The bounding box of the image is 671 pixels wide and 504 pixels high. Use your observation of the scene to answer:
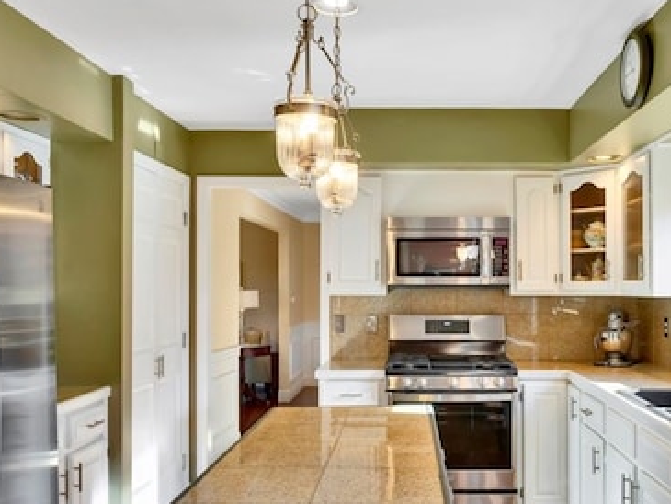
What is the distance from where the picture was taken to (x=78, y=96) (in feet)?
10.3

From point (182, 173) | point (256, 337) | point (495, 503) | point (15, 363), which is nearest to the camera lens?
point (15, 363)

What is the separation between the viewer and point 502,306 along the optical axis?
433 centimetres

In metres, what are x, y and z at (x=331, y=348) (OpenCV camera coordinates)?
(-0.02, 0.62, 4.42)

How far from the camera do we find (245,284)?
816cm

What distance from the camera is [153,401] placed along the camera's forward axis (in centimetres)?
388

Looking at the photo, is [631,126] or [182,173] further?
[182,173]

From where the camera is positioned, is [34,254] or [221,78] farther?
[221,78]

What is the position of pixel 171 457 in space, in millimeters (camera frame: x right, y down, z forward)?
(-962, 1224, 4165)

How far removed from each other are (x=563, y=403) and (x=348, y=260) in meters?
1.54

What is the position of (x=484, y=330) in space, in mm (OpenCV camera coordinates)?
(961, 505, 4315)

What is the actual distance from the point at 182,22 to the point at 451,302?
7.99ft

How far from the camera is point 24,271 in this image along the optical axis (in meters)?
2.36

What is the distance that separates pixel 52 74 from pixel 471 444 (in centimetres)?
270

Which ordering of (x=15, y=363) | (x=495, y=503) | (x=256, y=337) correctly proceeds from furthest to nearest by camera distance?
(x=256, y=337) → (x=495, y=503) → (x=15, y=363)

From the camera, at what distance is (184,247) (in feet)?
14.4

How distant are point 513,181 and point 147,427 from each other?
255 cm

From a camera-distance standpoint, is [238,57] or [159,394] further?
[159,394]

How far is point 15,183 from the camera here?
2.33 m

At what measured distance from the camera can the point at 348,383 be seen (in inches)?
155

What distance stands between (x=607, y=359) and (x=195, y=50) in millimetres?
2818

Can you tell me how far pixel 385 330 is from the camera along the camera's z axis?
174 inches

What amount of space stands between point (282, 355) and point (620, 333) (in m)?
5.10
